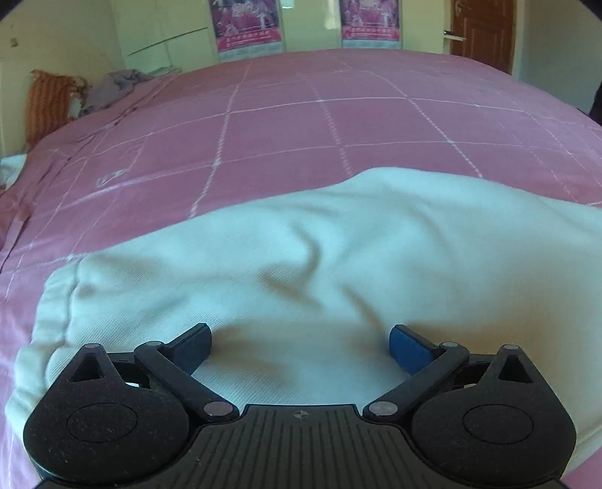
Question: Under 30 inches from the camera, the spot at (276, 135)?
Answer: yes

Question: In this picture, how far from the camera is the spot at (77, 361)?
Answer: 2.7 inches

Question: Of the spot at (370, 149) and the spot at (200, 365), which sits deeper in the scene?
Answer: the spot at (370, 149)

Question: Please compute the straight-line distance between the spot at (200, 365) and the spot at (241, 208).
Answer: 4.7 inches

